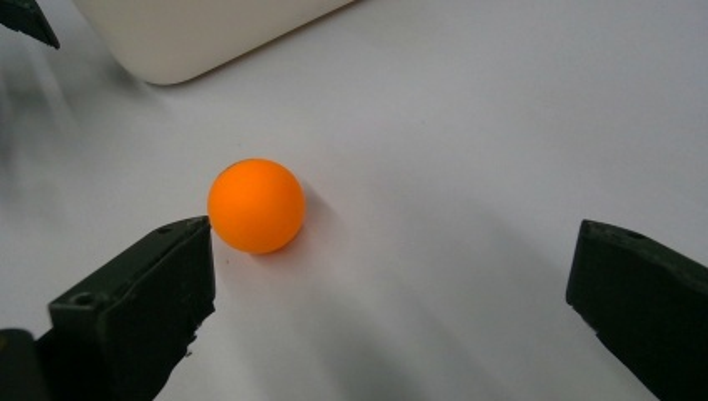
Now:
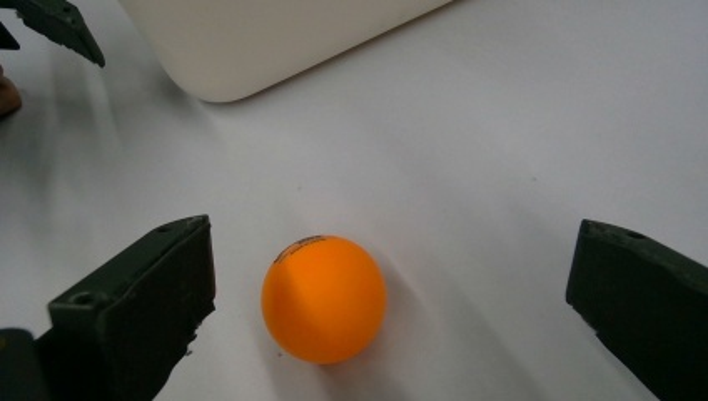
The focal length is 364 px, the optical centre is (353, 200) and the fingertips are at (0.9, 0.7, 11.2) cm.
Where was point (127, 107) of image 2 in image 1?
[79, 93]
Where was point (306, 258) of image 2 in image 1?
[240, 174]
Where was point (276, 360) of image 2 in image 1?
[226, 266]
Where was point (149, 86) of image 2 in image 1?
[98, 74]
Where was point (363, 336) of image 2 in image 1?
[287, 230]
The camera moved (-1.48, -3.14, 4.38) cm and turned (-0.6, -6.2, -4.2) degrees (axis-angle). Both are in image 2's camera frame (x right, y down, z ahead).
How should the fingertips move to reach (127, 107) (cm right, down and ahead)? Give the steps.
Match in image 1: (79, 93)
Lens distortion: small
Without the rotation = (79, 93) rotated by (0.6, 6.2, 4.2) degrees = (143, 79)
Disparity in y = 79 - 107 = -28 px
Pixels from centre = 79 - 200 = -121 px
Depth = (focal length * move down - pixels from centre * move ahead) / disparity = (364 * (-3.14) - (-121) * 4.38) / (-28) = (-1142.96 - (-529.98)) / (-28) = -612.98 / (-28) = 21.9 cm
Right of the camera = (x - centre x) * depth / focal length = (127 - 353) * 21.9 / 364 = -13.6 cm
Down from the camera = (y - centre y) * depth / focal length = (107 - 200) * 21.9 / 364 = -5.6 cm
Offset = (right, down, depth) - fingertips = (-13.6, -5.6, 21.9) - (0.9, 0.7, 11.2) = (-14.5, -6.3, 10.7) cm
Between the fingers? no
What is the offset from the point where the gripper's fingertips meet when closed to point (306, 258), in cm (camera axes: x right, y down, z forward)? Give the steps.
Match in image 1: (240, 174)
Lens distortion: small
Without the rotation = (240, 174) rotated by (0.6, 6.2, 4.2) degrees = (284, 164)
Disparity in y = 164 - 258 = -94 px
Pixels from centre = 164 - 200 = -36 px
Depth = (focal length * move down - pixels from centre * move ahead) / disparity = (364 * (-3.14) - (-36) * 4.38) / (-94) = (-1142.96 - (-157.68)) / (-94) = -985.28 / (-94) = 10.5 cm
Right of the camera = (x - centre x) * depth / focal length = (306 - 353) * 10.5 / 364 = -1.4 cm
Down from the camera = (y - centre y) * depth / focal length = (258 - 200) * 10.5 / 364 = 1.7 cm
Offset = (right, down, depth) - fingertips = (-1.4, 1.7, 10.5) - (0.9, 0.7, 11.2) = (-2.3, 1.0, -0.7) cm
Between the fingers? maybe
